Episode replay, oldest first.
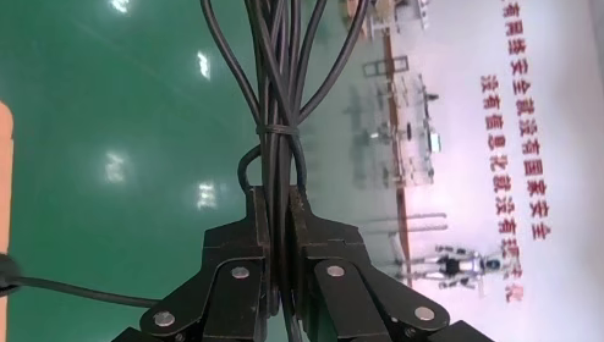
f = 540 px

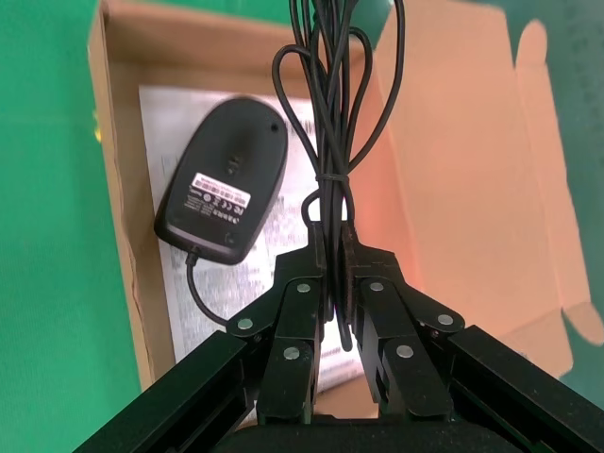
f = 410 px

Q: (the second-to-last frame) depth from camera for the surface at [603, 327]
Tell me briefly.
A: Approximately 4.65 meters.
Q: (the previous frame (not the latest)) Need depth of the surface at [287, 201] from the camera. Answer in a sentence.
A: The depth is 0.15 meters.
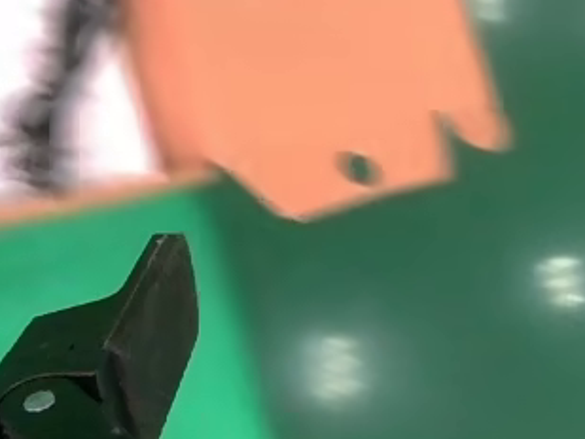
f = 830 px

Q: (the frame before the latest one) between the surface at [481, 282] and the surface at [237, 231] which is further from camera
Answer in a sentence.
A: The surface at [481, 282] is further.
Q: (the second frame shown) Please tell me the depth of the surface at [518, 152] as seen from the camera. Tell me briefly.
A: About 0.34 meters from the camera.
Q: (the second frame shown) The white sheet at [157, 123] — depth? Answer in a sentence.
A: I'd say 0.25 meters.
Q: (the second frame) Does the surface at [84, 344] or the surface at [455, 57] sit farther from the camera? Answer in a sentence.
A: The surface at [455, 57] sits farther back.
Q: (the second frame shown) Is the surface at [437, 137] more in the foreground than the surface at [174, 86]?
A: No
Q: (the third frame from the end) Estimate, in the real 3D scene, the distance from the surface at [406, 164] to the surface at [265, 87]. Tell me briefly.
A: Roughly 4.99 meters.
